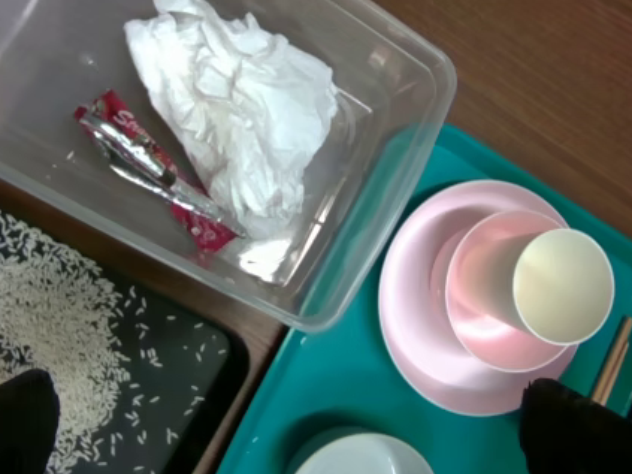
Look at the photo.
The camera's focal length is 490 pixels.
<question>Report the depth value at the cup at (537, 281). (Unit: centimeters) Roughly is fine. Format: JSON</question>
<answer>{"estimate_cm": 33}</answer>
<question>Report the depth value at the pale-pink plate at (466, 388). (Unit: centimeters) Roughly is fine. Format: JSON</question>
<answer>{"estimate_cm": 39}</answer>
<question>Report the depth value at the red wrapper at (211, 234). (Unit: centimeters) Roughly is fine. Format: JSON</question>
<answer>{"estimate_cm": 34}</answer>
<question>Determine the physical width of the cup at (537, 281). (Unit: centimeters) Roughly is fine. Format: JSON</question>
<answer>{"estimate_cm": 7}</answer>
